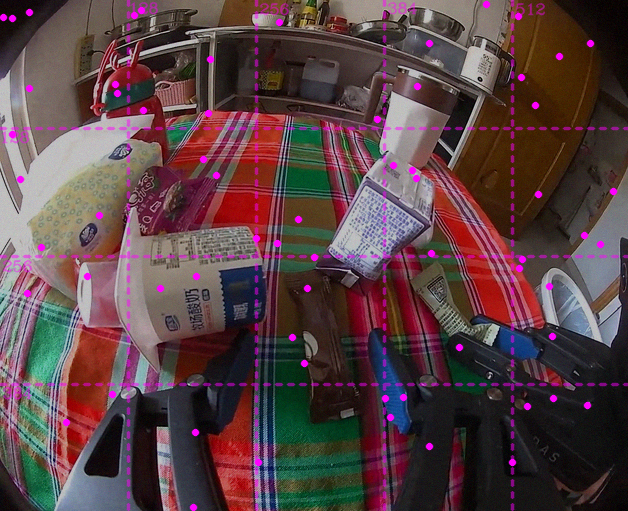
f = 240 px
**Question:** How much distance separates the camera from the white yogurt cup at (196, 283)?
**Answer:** Approx. 84 mm

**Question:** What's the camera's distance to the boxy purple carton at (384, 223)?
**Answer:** Approx. 104 mm

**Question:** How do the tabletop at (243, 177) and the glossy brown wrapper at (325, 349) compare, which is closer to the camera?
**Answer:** The glossy brown wrapper

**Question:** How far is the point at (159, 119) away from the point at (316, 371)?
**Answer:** Approx. 278 mm

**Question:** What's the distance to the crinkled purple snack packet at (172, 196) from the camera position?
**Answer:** Approx. 126 mm

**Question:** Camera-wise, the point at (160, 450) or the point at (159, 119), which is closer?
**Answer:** The point at (160, 450)

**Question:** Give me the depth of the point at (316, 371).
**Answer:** Approx. 107 mm

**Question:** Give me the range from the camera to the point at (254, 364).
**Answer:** Approx. 115 mm

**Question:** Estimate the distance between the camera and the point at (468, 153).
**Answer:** Approx. 879 mm

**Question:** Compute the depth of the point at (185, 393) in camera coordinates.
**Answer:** Approx. 66 mm

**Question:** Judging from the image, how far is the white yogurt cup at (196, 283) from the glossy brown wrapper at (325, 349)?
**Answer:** Approx. 67 mm

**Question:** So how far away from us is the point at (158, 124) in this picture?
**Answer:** Approx. 185 mm

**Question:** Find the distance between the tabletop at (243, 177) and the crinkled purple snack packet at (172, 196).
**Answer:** Approx. 99 mm

